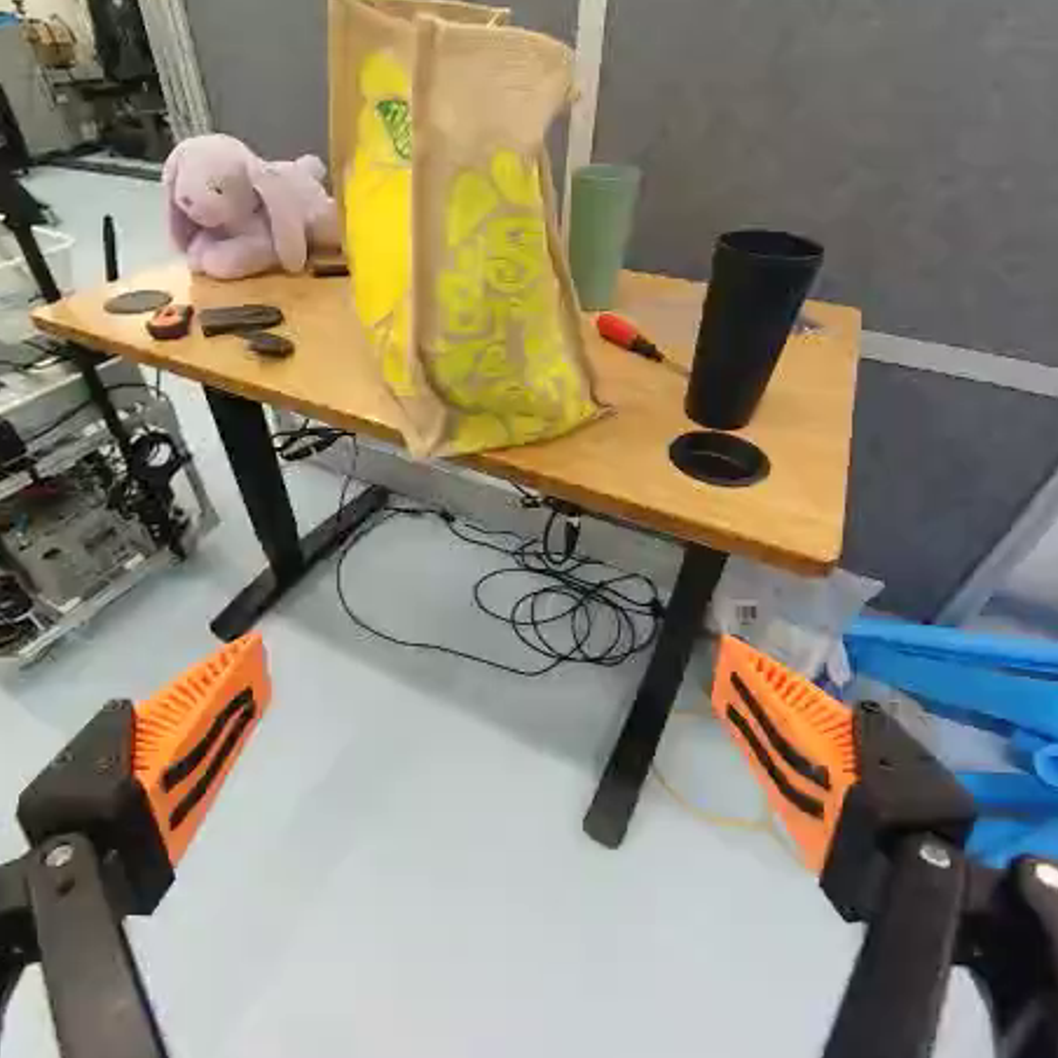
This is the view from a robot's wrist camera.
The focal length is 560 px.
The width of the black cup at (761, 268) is 8 cm.
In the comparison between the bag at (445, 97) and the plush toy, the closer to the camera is the bag.
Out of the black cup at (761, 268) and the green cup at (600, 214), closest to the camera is the black cup.
